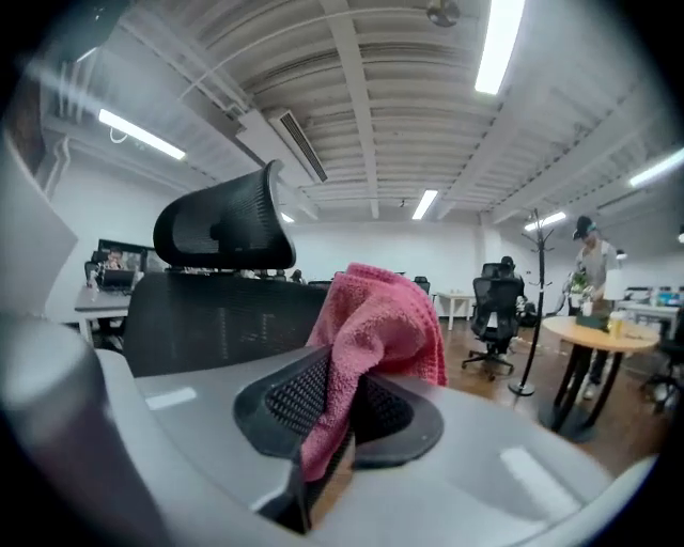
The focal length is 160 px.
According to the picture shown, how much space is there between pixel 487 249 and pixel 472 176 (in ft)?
7.264

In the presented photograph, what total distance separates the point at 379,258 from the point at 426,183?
78.22 inches

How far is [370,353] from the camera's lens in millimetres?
88

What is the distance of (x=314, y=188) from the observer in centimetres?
321.2

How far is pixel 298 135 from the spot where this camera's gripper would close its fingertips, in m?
2.250

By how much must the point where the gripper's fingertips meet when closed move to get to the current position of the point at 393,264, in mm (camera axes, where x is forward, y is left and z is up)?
(3733, -1268, 160)

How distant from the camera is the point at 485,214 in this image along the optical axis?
329.2 centimetres

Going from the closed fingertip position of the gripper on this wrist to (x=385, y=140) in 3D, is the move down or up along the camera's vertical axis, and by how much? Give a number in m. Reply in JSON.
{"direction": "up", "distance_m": 1.827}

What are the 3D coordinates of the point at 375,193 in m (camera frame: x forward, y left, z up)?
(3.050, -0.672, 1.517)

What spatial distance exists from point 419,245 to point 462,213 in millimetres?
1523

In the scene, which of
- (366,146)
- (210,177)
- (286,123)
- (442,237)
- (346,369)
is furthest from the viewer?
(442,237)

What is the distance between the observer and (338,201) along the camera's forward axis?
3.735 meters

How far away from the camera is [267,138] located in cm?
154.3

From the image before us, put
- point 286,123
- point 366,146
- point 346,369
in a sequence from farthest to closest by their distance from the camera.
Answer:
point 366,146, point 286,123, point 346,369

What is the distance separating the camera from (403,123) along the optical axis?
4.950 ft

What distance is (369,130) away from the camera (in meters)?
1.515

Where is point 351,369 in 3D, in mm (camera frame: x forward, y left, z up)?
(86, -5, -60)

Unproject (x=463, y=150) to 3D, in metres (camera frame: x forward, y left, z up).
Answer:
(1.712, -1.781, 1.752)

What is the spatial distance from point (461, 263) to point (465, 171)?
2.223 metres

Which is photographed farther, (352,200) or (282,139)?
(352,200)

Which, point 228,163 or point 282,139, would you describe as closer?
point 282,139

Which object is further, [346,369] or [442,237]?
[442,237]

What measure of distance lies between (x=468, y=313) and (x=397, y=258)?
2.356 meters

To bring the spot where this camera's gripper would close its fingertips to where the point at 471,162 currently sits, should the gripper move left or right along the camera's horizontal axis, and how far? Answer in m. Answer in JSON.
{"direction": "right", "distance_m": 2.091}

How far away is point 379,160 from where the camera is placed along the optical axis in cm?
226.6

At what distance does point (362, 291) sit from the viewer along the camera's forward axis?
0.345ft

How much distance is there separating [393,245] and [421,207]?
130.5cm
